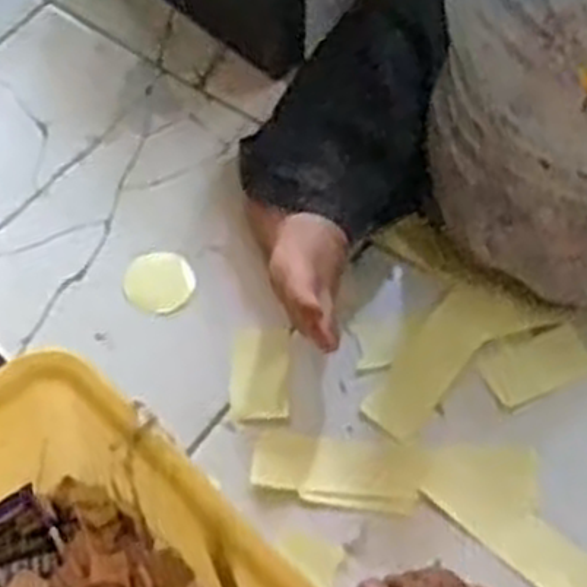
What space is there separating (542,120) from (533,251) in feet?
0.446

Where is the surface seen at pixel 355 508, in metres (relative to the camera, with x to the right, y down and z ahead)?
(0.043, 0.150, 0.812)

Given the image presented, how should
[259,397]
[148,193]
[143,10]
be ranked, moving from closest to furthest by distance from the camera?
1. [259,397]
2. [148,193]
3. [143,10]

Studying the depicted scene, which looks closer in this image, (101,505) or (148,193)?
(101,505)

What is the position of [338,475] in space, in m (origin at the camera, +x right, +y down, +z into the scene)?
(0.031, 0.128, 0.825)

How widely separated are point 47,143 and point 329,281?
1.014 ft

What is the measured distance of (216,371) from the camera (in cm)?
88.2

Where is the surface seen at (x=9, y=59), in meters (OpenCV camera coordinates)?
(-0.255, -0.210, 1.016)

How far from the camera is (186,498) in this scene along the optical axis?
69.5 cm

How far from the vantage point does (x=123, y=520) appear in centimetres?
77.5

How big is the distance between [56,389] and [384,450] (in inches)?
9.45

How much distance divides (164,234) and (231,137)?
0.360 feet

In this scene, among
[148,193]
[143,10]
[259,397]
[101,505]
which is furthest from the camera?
[143,10]

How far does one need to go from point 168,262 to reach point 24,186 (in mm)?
148

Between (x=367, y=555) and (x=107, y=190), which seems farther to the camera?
(x=107, y=190)

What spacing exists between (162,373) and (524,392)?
0.271 m

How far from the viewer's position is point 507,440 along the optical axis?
84.5 centimetres

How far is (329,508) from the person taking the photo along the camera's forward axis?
31.96 inches

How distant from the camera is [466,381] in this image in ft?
2.831

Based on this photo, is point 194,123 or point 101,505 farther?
point 194,123

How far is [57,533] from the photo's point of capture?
0.747m

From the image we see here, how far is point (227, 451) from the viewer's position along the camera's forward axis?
828 mm

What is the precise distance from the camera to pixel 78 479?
799mm
